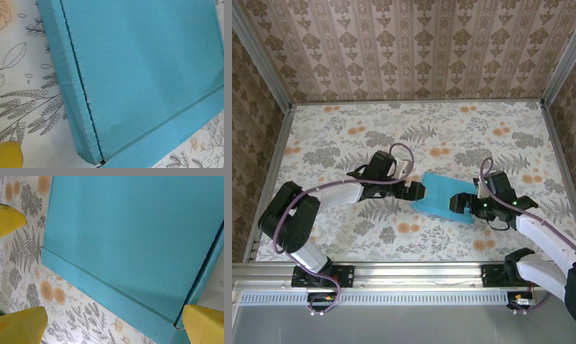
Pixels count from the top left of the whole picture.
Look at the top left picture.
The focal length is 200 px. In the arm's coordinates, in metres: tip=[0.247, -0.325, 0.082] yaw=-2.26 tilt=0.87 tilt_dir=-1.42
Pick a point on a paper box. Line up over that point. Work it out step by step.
Paper box: pixel (138, 48)
Going straight down, the gripper lands at: (80, 138)
Offset right in the picture ≈ 0.045 m
Offset up in the picture ≈ 0.063 m
Picture right, in the arm's axes = (cos(yaw), sin(yaw)) = (cos(-2.26), sin(-2.26)) = (-0.636, -0.772)
Picture up, in the arm's axes = (-sin(yaw), cos(yaw)) = (0.772, -0.636)
Move = offset right · picture right + offset up · picture up = 0.045 · (-0.636, -0.772) + 0.063 · (0.772, -0.636) = (0.020, -0.075) m
Goal = tip + move = (0.247, -0.325) + (0.020, -0.075) = (0.267, -0.400) m
Length of the move = √(0.020² + (-0.075)²) = 0.078 m
Already lined up (within 0.02 m)? 0.078 ≥ 0.02, so no
